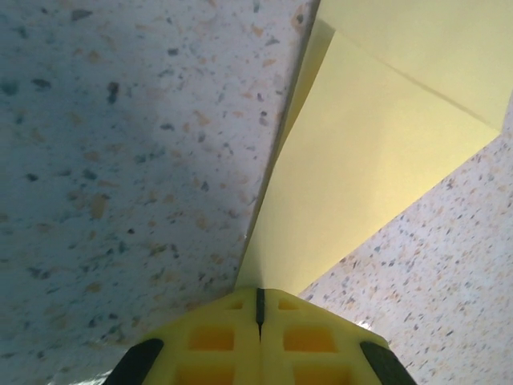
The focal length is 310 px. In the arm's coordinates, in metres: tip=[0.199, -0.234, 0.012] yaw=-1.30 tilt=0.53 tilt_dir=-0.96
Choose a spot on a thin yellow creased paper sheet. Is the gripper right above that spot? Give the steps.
Thin yellow creased paper sheet: pixel (361, 184)
Going straight down, the gripper lands at: (255, 300)
Gap right in the picture ~ 0.035 m
Gap up in the picture ~ 0.033 m
Picture right, in the arm's axes = (cos(yaw), sin(yaw)) = (cos(-1.30), sin(-1.30)) = (0.267, -0.964)
Picture up, in the arm's axes = (-sin(yaw), cos(yaw)) = (0.964, 0.267)
Move = gap right * picture right + gap up * picture up = 0.035 * (0.267, -0.964) + 0.033 * (0.964, 0.267) = (0.041, -0.025) m
New position = tip + move = (0.199, -0.234) + (0.041, -0.025) = (0.240, -0.259) m
Length of the move = sqrt(0.041**2 + (-0.025)**2) = 0.048 m
Lined up (within 0.02 m)? 0.048 >= 0.02, so no
